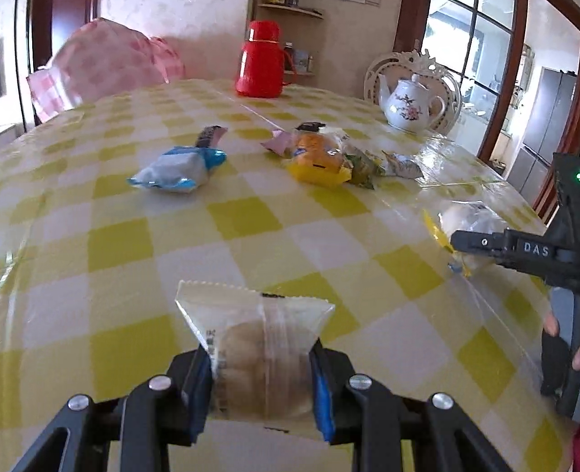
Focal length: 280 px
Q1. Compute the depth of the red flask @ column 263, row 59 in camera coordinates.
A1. 66.3 cm

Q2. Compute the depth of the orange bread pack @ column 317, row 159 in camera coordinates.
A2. 30.9 cm

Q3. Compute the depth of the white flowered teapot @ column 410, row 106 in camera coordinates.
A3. 63.9 cm

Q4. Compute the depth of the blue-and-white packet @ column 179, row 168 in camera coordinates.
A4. 25.5 cm

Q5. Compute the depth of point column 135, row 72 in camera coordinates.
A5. 97.9 cm

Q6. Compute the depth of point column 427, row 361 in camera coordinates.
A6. 16.5 cm

